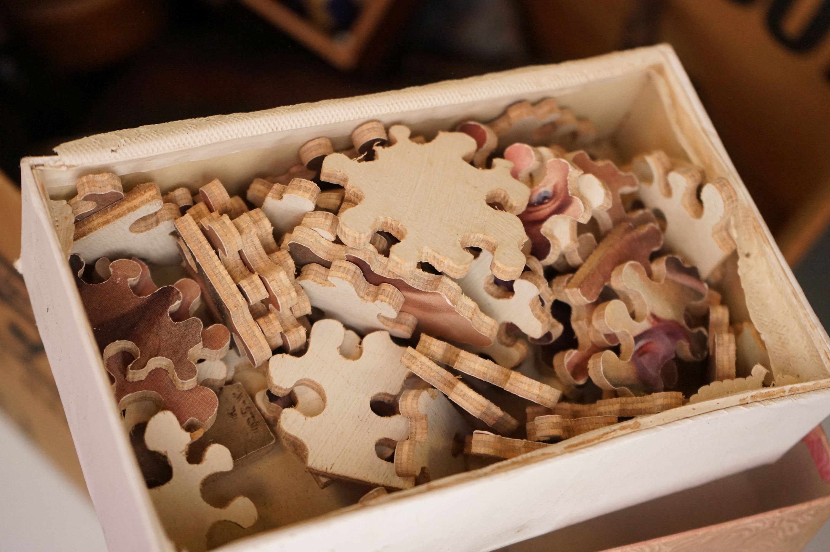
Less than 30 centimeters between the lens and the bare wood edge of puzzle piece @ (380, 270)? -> Yes
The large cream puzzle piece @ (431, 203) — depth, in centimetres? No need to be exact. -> 20
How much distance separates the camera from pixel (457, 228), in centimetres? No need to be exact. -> 20
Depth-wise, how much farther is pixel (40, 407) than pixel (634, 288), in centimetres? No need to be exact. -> 7
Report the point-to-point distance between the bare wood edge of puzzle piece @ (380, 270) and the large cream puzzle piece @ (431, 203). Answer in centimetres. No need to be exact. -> 2
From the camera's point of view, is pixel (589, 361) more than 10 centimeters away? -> Yes
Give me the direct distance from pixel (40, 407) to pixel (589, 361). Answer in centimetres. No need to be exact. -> 17
